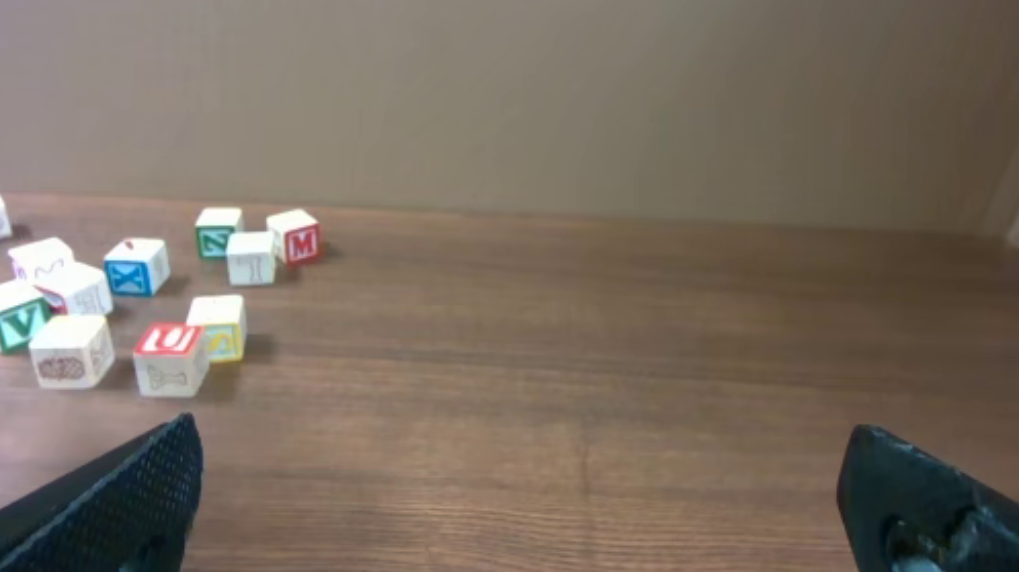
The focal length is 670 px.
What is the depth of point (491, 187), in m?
0.639
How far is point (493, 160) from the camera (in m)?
0.627
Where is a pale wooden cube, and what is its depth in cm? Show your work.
Location: (72, 357)
Edges: (71, 316), (71, 388)
Apparent span = 388 - 316 = 72 px
Physical span ≈ 4.1 cm
Depth = focal length · physical span / apparent span = 670 · 4.1 / 72 = 38.2 cm
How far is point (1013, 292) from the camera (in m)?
0.581
